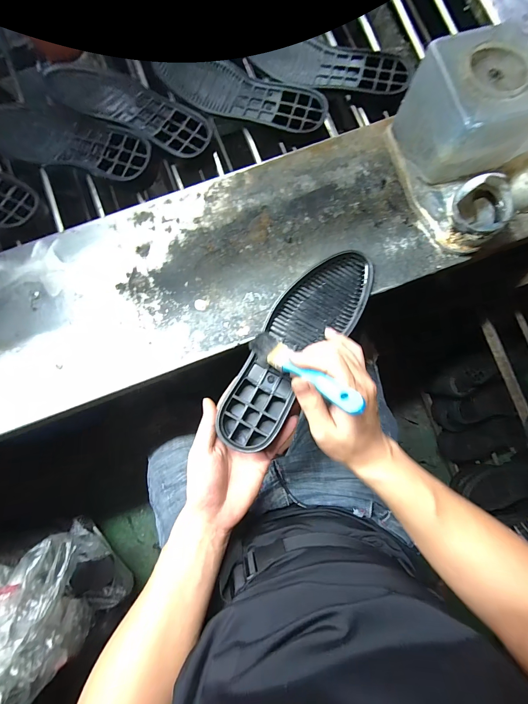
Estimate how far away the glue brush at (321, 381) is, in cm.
30.7
